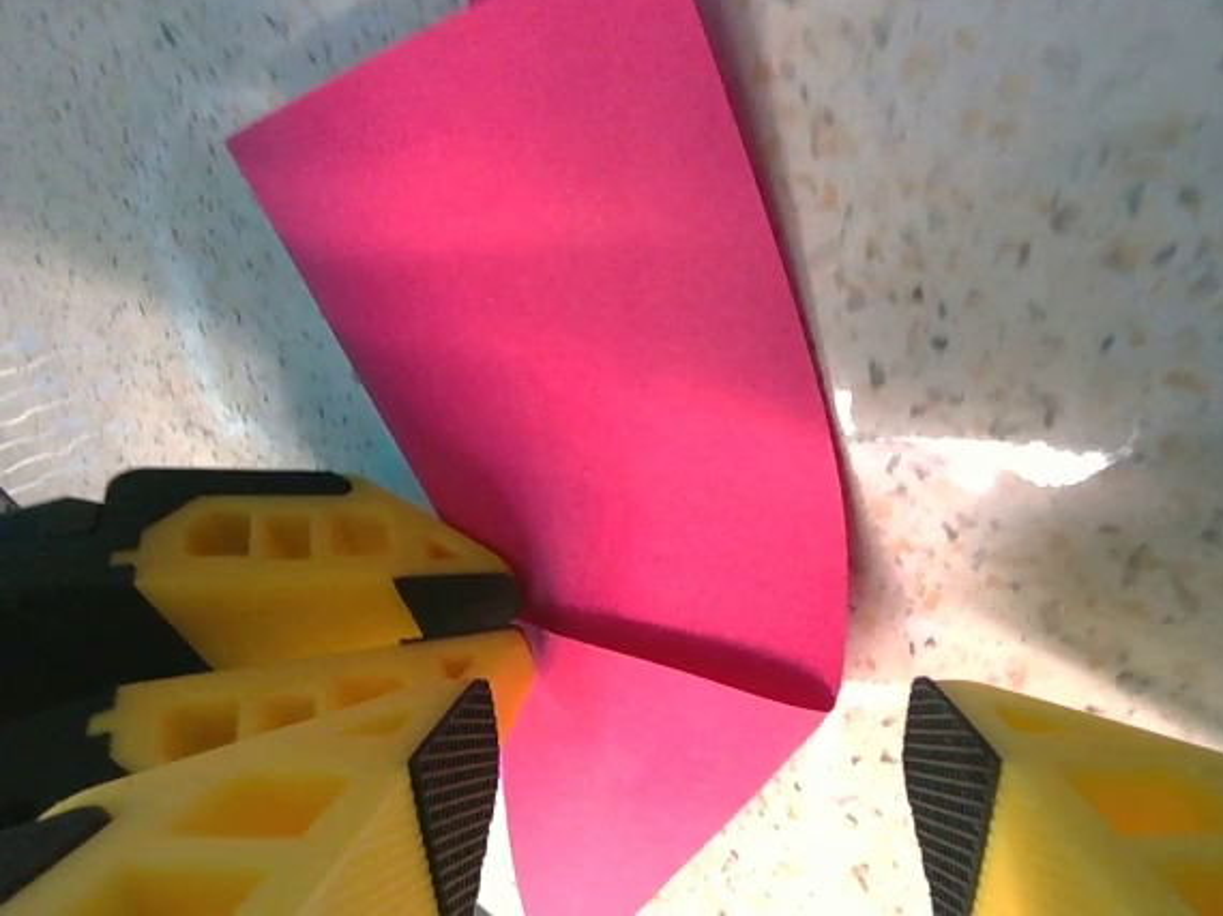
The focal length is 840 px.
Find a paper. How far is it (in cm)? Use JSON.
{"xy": [511, 207], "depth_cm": 11.8}
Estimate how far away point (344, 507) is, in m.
0.154
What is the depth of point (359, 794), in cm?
6.4
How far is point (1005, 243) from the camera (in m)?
0.082
